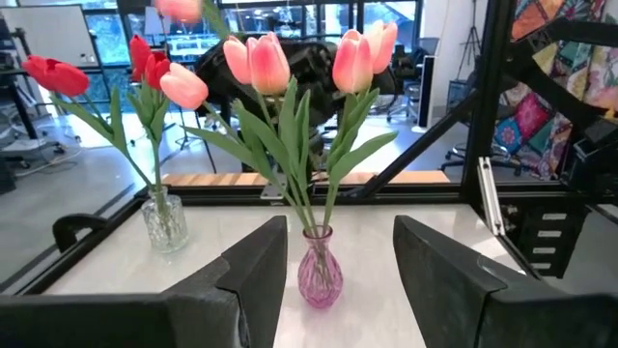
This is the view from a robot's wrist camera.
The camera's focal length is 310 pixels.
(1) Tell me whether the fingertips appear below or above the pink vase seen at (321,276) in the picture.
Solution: above
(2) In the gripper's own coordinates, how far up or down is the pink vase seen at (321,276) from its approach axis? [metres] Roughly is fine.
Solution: 0.20 metres down
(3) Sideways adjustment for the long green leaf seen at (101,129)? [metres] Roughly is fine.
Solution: 0.30 metres to the left
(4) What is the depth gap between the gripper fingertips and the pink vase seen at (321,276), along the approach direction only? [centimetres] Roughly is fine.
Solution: 23 centimetres
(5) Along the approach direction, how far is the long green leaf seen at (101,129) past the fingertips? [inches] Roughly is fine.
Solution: 13 inches
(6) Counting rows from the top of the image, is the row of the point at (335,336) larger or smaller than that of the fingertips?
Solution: larger
